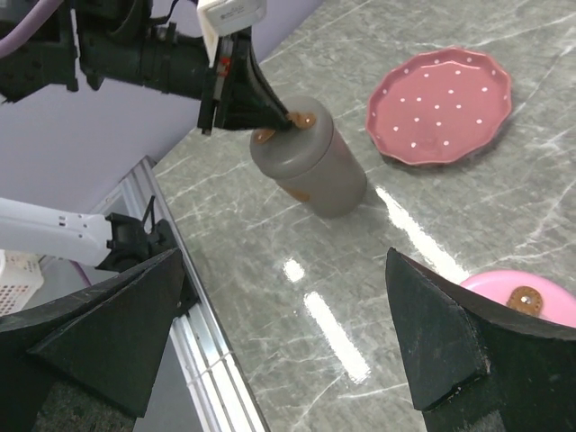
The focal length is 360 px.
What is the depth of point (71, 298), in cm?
9.4
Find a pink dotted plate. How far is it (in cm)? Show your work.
Position in the image: (443, 103)
Edges: (368, 106), (510, 106)
Size in pixels = 510 - 368 = 142 px
Real size ≈ 19.4 cm
Depth = focal length * real size / size in pixels = 360 * 19.4 / 142 = 49.2 cm
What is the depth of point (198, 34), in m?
0.686
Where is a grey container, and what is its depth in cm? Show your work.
Position in the image: (310, 162)
Edges: (284, 189), (339, 134)
Size in pixels = sqrt((339 - 284)^2 + (189 - 134)^2) = 78 px
Real size ≈ 9.3 cm
Depth = focal length * real size / size in pixels = 360 * 9.3 / 78 = 42.9 cm
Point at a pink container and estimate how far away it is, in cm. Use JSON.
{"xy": [495, 285], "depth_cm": 26.3}
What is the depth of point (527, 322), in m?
0.075
